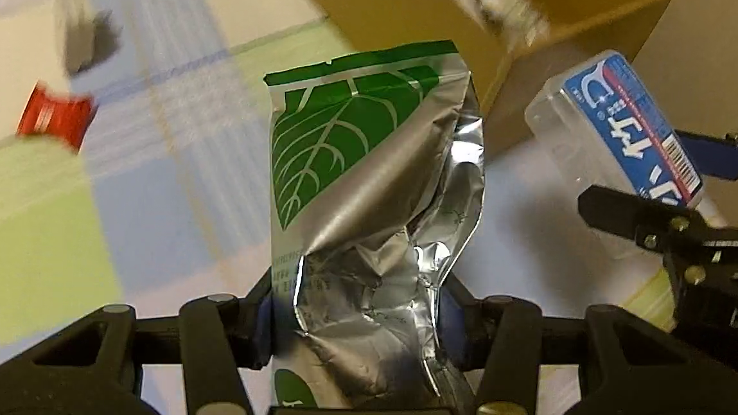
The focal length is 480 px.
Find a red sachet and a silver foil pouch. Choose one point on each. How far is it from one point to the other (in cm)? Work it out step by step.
Red sachet: pixel (62, 119), depth ≈ 31.9 cm
Silver foil pouch: pixel (376, 137), depth ≈ 13.2 cm
Gap across the image ≈ 23.7 cm
Depth gap = 31.9 − 13.2 = 18.7 cm
Distance = √(gap across the image² + depth gap²) = √(23.7² + 18.7²) = 30.2 cm
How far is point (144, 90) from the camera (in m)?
0.361
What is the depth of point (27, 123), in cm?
31.6
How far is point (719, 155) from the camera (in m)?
0.175
